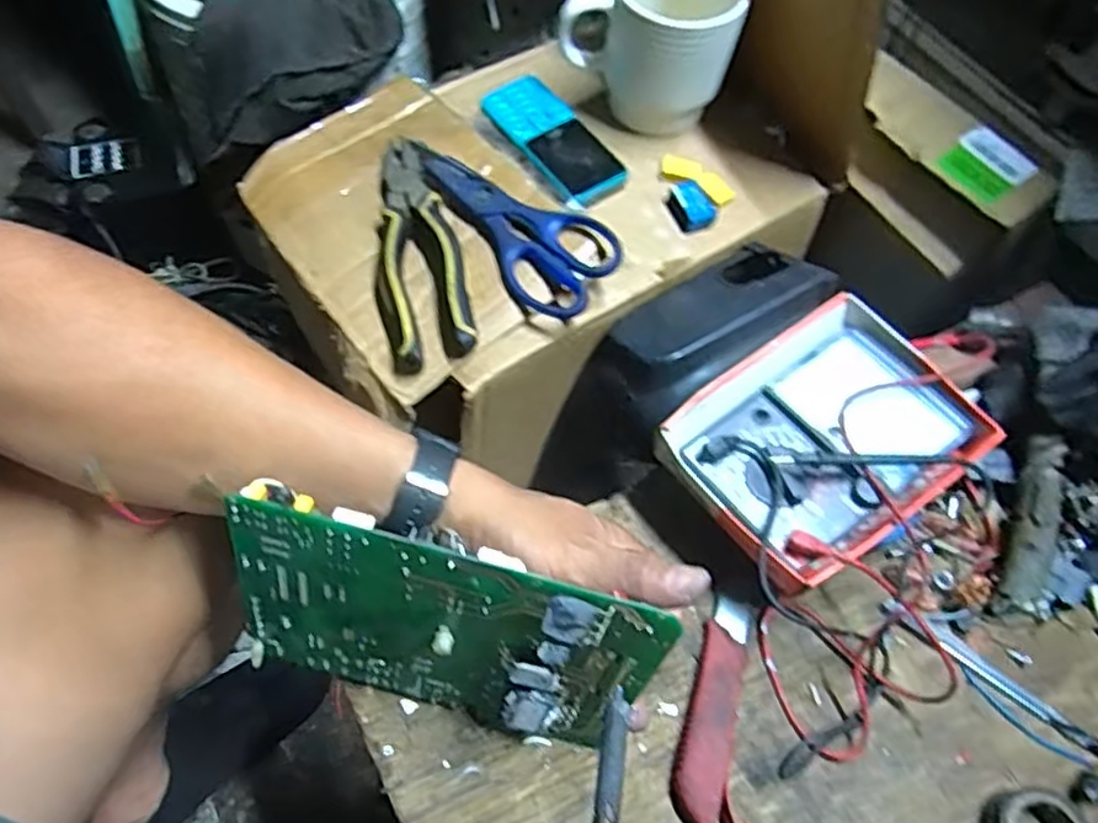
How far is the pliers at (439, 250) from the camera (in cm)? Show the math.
Opposite edges: (405, 139), (448, 357)
Actual span across the view ~ 15.5 cm
Apparent span = sqrt((448 - 405)**2 + (357 - 139)**2) = 222 px
Focal length ~ 750 px
Depth = focal length * actual span / apparent span = 750 * 15.5 / 222 = 52.4 cm
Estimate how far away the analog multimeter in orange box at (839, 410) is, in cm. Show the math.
Opposite edges: (717, 525), (927, 357)
Actual span across the view ~ 16.8 cm
Apparent span = sqrt((927 - 717)**2 + (525 - 357)**2) = 269 px
Depth = focal length * actual span / apparent span = 750 * 16.8 / 269 = 46.8 cm
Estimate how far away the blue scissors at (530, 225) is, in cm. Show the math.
Opposite edges: (419, 172), (623, 259)
Actual span across the view ~ 15.4 cm
Apparent span = sqrt((623 - 419)**2 + (259 - 172)**2) = 222 px
Depth = focal length * actual span / apparent span = 750 * 15.4 / 222 = 52.0 cm
